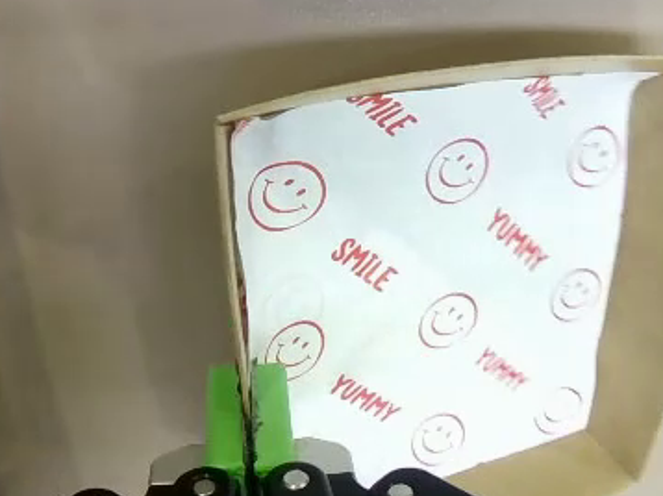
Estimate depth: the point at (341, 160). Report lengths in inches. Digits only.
6.1

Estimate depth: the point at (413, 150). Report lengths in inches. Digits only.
6.3

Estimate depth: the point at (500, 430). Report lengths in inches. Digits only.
8.3

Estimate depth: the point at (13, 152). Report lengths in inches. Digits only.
5.9

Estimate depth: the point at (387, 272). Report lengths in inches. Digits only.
6.7

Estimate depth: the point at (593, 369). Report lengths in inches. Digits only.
8.4

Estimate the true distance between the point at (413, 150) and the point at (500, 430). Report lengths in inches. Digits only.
4.1

